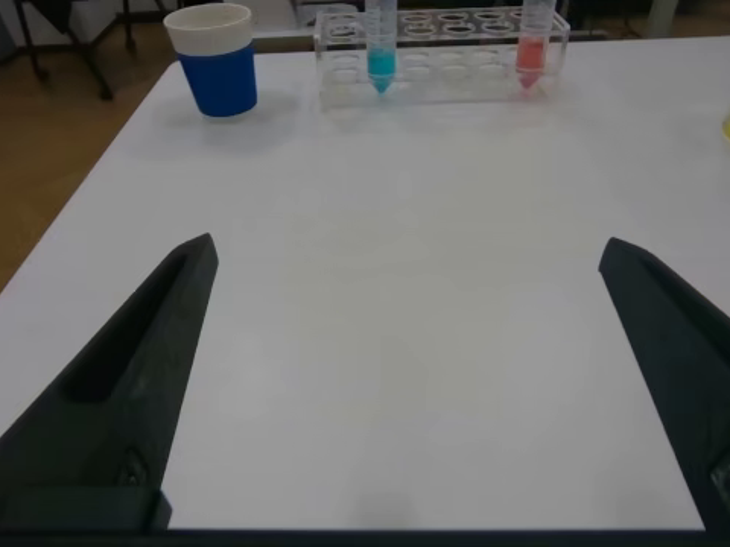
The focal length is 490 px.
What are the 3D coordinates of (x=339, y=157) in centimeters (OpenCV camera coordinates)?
(-2.2, -10.2, 43.0)

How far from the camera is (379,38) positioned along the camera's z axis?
1.509 ft

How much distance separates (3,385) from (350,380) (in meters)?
0.191

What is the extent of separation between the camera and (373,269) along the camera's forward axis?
326 millimetres

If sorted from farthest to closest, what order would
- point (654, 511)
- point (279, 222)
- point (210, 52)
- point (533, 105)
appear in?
point (533, 105)
point (210, 52)
point (279, 222)
point (654, 511)

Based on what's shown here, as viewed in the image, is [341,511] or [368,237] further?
[368,237]

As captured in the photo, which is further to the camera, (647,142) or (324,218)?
(647,142)

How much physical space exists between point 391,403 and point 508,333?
0.082 m

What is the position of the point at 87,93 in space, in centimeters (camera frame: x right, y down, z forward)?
(-131.8, -85.7, 232.5)

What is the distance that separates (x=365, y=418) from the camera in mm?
248

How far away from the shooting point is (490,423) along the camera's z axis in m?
0.243

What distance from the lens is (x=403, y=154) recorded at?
42.9cm

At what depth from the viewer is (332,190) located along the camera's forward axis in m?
0.393

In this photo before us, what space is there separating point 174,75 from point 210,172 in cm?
23.0

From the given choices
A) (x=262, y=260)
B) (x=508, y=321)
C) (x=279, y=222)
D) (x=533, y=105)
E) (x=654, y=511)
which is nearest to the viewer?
(x=654, y=511)

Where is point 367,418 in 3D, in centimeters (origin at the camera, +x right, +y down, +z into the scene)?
(0.1, 7.3, 24.8)

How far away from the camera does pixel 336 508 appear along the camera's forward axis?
0.711 feet

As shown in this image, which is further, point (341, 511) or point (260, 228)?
point (260, 228)

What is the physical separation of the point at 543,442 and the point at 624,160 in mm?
285

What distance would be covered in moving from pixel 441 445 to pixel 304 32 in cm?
205.1

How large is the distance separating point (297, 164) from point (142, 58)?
270.3 centimetres

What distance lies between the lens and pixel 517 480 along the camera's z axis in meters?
0.223

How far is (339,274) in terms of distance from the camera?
323mm
